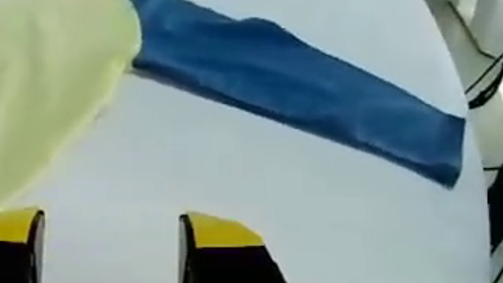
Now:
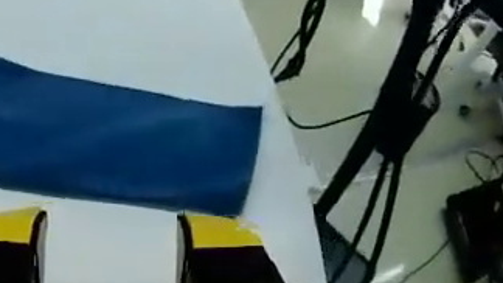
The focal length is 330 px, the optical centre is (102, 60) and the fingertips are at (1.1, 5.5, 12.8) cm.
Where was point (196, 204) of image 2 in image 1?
[429, 172]
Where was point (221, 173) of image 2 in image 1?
[444, 155]
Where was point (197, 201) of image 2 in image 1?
[432, 171]
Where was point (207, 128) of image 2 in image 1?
[433, 122]
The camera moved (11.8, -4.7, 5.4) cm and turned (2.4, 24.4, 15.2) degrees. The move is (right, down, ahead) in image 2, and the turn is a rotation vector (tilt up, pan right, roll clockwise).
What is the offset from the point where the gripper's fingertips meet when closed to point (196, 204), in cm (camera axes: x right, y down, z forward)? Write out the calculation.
Match in image 1: (429, 172)
Lens distortion: too large to triangulate
Depth ≈ 16.2 cm
Right of the camera ≈ 5.1 cm
Down from the camera ≈ 7.8 cm
From the fingertips = (right, down, depth) - fingertips = (5.1, 7.8, 16.2) - (1.1, 5.5, 12.8) = (4.0, 2.3, 3.4) cm
If I closed now, would that point be between the fingertips? no
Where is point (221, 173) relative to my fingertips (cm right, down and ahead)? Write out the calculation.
Match in image 1: (444, 155)
Lens distortion: too large to triangulate
Depth ≈ 17.4 cm
Right of the camera ≈ 6.8 cm
Down from the camera ≈ 6.5 cm
From the fingertips = (right, down, depth) - fingertips = (6.8, 6.5, 17.4) - (1.1, 5.5, 12.8) = (5.7, 1.0, 4.6) cm
If I closed now, would that point be between the fingertips? no
